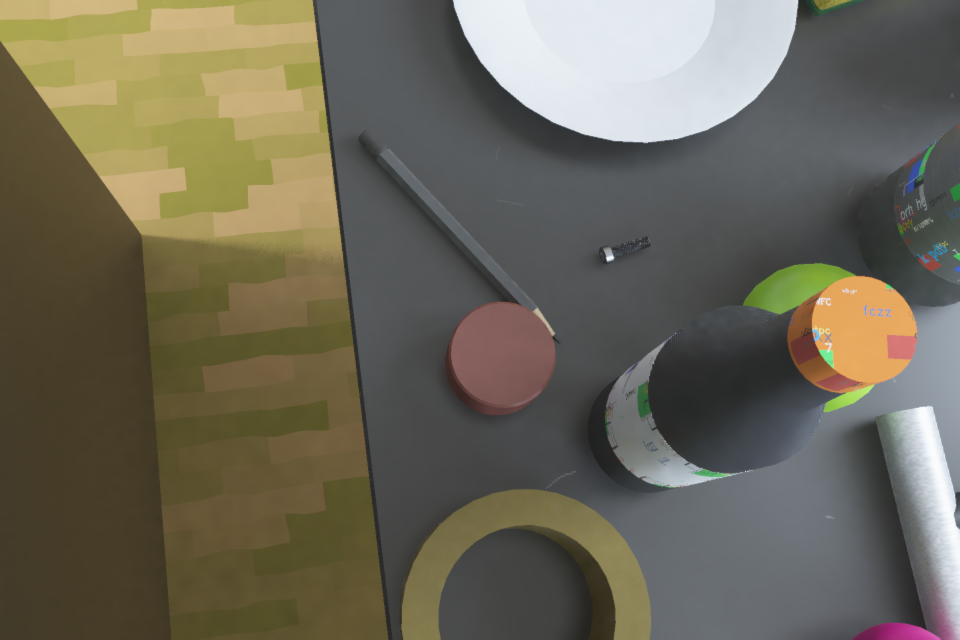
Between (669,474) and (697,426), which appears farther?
(669,474)

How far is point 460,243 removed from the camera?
1.662ft

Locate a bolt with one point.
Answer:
(622, 249)

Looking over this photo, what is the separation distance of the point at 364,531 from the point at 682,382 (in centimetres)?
94.0

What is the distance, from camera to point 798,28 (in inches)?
22.12

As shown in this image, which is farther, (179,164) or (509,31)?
(179,164)

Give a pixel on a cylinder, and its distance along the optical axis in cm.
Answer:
(499, 358), 47.4 cm

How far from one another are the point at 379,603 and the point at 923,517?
84.9 centimetres

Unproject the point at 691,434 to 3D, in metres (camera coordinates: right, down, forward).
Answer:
(0.075, 0.040, 0.358)

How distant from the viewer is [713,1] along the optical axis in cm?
55.6

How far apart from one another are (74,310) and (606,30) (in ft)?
2.00

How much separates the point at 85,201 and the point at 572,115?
678mm

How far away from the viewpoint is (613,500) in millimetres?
492

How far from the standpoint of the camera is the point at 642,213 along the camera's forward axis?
1.731ft

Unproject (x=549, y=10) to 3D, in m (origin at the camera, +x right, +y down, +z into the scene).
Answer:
(0.037, -0.167, 0.545)

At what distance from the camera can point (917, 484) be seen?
484 mm

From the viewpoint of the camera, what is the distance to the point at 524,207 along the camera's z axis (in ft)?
1.71

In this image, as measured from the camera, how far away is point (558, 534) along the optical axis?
452mm

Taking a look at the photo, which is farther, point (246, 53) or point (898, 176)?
point (246, 53)
